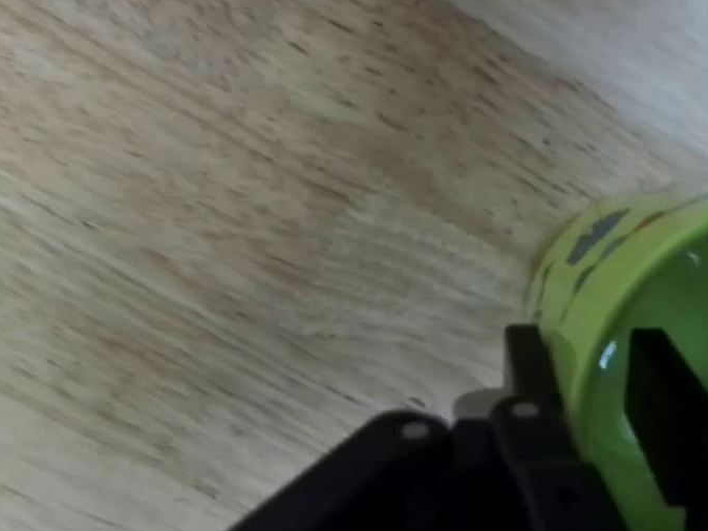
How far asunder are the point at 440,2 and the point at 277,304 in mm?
96

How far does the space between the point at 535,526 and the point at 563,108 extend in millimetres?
146

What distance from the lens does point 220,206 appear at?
226 mm

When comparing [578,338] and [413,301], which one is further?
[413,301]

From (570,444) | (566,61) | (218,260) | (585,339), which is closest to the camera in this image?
(570,444)

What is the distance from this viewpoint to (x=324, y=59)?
217 mm

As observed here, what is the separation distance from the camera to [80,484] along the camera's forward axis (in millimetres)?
243

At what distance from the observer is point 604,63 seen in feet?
0.676

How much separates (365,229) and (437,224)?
21 mm

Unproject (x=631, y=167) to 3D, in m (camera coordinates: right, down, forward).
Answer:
(0.078, -0.028, 0.208)

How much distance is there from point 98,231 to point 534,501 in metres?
0.172

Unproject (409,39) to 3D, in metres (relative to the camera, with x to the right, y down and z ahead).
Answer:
(0.016, -0.062, 0.213)

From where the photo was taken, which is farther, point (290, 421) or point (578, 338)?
point (290, 421)

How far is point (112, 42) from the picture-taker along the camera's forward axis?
0.735 feet

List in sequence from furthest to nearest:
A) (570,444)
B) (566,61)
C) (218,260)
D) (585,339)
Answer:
(218,260) → (566,61) → (585,339) → (570,444)

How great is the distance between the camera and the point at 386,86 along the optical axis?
215 millimetres

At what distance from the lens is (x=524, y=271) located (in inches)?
8.52

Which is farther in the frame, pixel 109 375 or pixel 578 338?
pixel 109 375

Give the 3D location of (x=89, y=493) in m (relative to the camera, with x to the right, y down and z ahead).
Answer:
(-0.079, 0.069, 0.243)

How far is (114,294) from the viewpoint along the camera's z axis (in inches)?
9.19

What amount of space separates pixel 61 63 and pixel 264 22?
58 mm

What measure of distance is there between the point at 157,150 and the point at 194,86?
21mm

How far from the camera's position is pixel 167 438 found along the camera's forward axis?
0.778 ft
